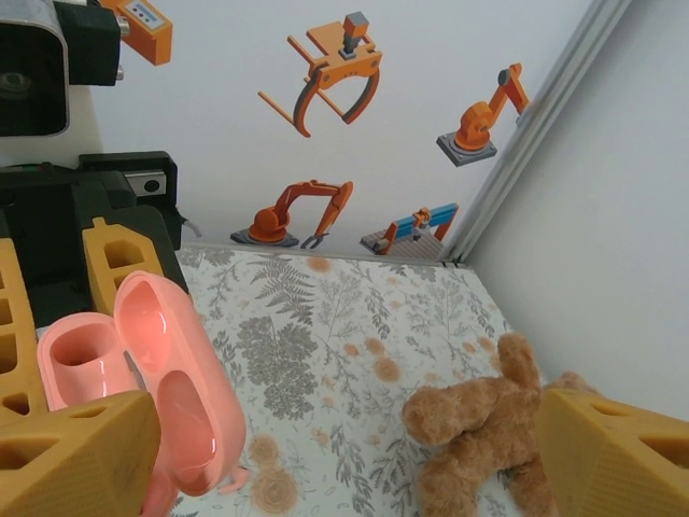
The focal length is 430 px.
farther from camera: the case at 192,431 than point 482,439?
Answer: No.
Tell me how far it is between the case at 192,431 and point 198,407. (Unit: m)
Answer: Approximately 0.006 m.
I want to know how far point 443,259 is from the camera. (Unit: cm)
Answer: Approximately 91.4 cm.
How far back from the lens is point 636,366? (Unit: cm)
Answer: Approximately 57.7 cm.
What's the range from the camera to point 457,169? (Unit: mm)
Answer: Approximately 775 mm.
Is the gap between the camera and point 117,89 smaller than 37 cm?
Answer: No.
